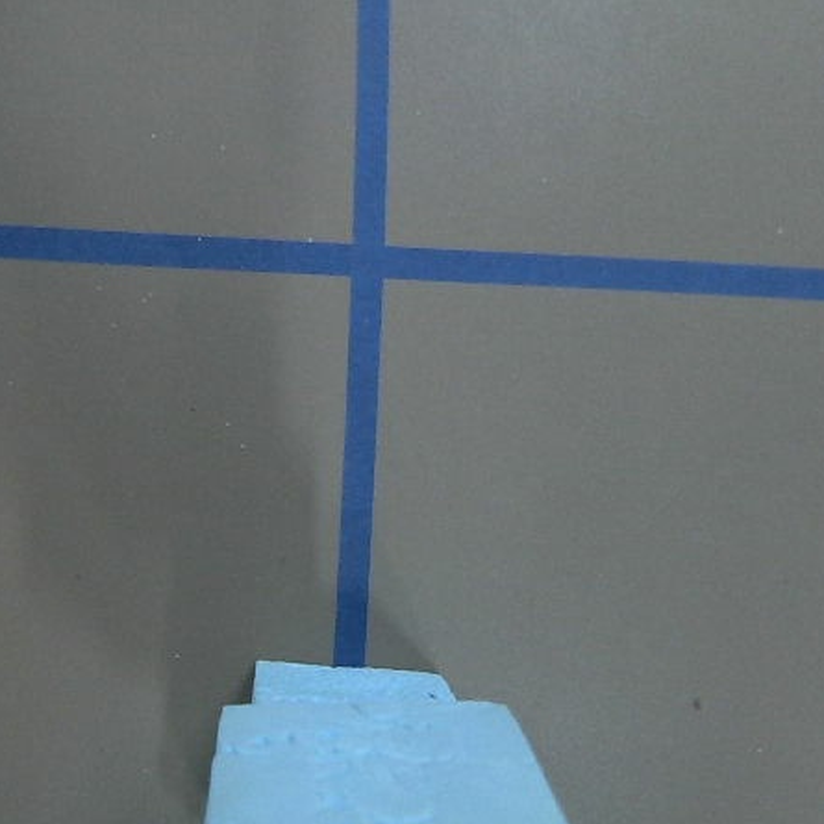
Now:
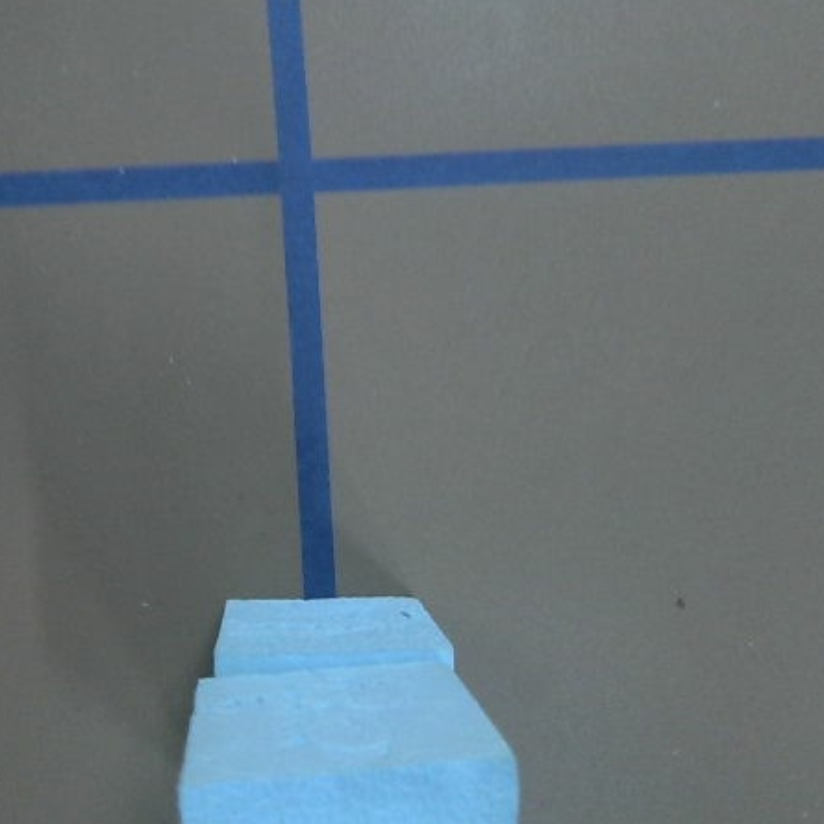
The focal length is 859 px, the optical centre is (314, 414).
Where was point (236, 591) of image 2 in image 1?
[266, 652]
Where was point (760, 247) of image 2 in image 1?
[806, 372]
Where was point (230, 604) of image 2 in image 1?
[260, 665]
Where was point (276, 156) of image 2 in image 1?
[351, 240]
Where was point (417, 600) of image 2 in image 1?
[443, 679]
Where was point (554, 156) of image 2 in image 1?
[618, 265]
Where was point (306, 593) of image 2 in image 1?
[335, 661]
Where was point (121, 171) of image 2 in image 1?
[199, 239]
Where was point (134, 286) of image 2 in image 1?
[200, 351]
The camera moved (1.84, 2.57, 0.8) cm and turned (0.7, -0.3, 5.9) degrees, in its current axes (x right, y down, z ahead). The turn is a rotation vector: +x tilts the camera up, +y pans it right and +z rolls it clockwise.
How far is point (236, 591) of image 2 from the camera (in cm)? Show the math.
In image 1: (266, 652)
Lens distortion: small
Corrected for the turn = (266, 652) rotated by (-0.7, 0.3, -5.9) degrees = (296, 667)
Shift in y = 667 - 591 = 76 px
Pixels from centre = 667 - 414 = 253 px
Depth = (focal length * move down - pixels from centre * move ahead) / shift = (859 * 2.57 - 253 * 0.8) / 76 = (2207.63 - 202.4) / 76 = 2005.23 / 76 = 26.4 cm
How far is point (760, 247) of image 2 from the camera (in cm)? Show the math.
In image 1: (806, 372)
Lens distortion: small
Corrected for the turn = (806, 372) rotated by (-0.7, 0.3, -5.9) degrees = (805, 332)
Shift in y = 332 - 247 = 85 px
Pixels from centre = 332 - 414 = -82 px
Depth = (focal length * move down - pixels from centre * move ahead) / shift = (859 * 2.57 - (-82) * 0.8) / 85 = (2207.63 - (-65.6)) / 85 = 2273.23 / 85 = 26.7 cm
